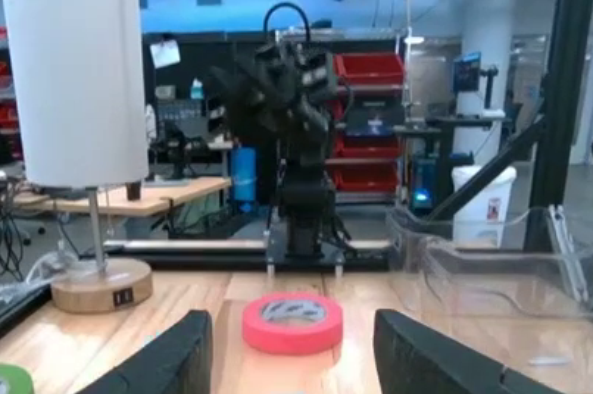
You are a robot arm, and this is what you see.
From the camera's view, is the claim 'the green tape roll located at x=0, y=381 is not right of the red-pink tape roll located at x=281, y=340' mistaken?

no

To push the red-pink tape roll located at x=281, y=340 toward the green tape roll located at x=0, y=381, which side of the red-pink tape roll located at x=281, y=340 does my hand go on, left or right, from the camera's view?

right

